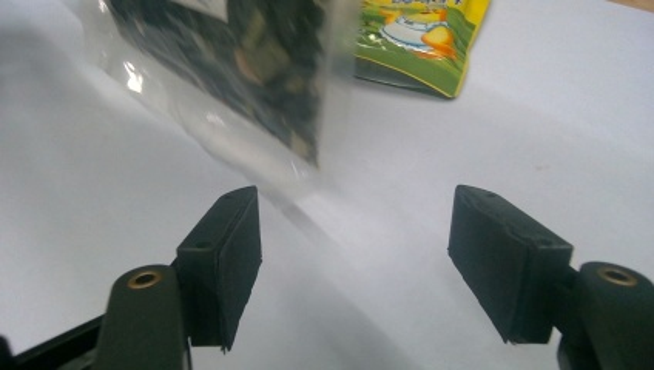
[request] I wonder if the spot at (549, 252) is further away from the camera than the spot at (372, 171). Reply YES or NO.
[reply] NO
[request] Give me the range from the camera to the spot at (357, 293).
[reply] roughly 14.6 centimetres
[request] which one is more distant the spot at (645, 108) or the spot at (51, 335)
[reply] the spot at (645, 108)
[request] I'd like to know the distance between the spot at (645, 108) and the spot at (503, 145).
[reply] roughly 10.8 centimetres
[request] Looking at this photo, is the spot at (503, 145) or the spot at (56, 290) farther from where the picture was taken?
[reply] the spot at (503, 145)
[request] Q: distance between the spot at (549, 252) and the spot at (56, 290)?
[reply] roughly 19.0 centimetres
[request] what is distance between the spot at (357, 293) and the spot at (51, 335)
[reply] roughly 12.9 centimetres
